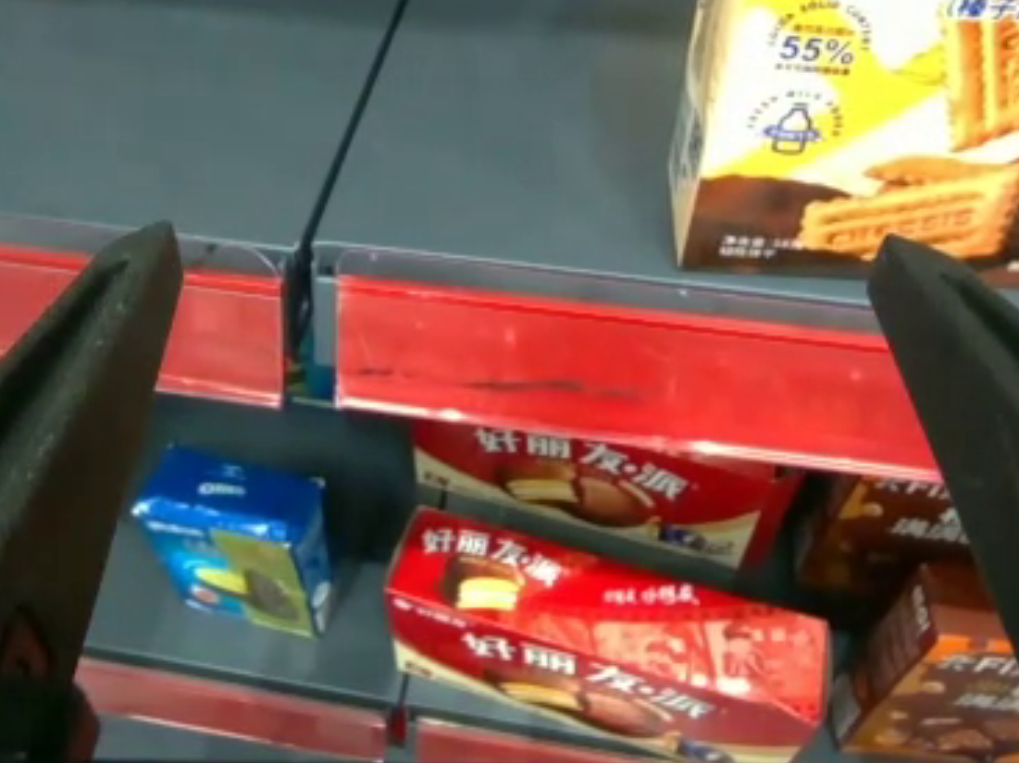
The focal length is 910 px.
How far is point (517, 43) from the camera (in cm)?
33.5
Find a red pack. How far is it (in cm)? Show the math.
Position in the image: (628, 650)
Endpoints: (390, 585), (822, 709)
Apparent span = sqrt((822 - 390)^2 + (709 - 585)^2) = 449 px
Physical span ≈ 24.2 cm
Depth = focal length * physical span / apparent span = 910 * 24.2 / 449 = 49.0 cm
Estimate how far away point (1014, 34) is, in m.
0.195
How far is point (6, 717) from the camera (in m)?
0.061
